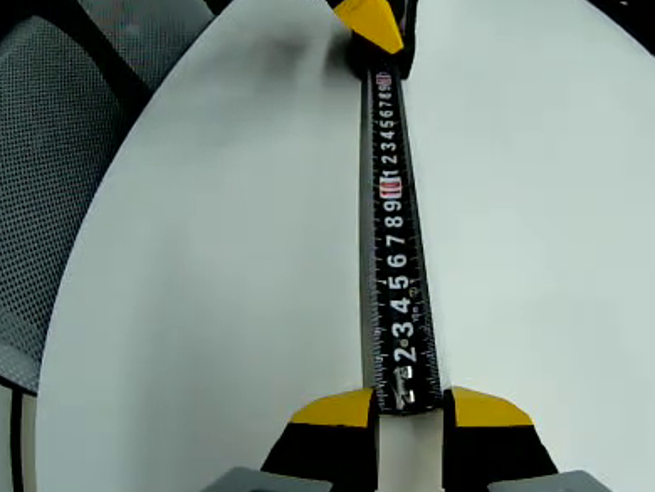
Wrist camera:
The camera's distance to the spot at x=314, y=37 comes out to 293 mm.
As for the spot at x=366, y=172 and the spot at x=170, y=392, the farther away is the spot at x=366, y=172.
Comparing how far the spot at x=474, y=360 and the spot at x=246, y=209 are from the camera, the farther is the spot at x=246, y=209.
The depth of the spot at x=513, y=173 is 180 mm.
Relative to the camera, the spot at x=573, y=422 sits at a depth of 111 mm.
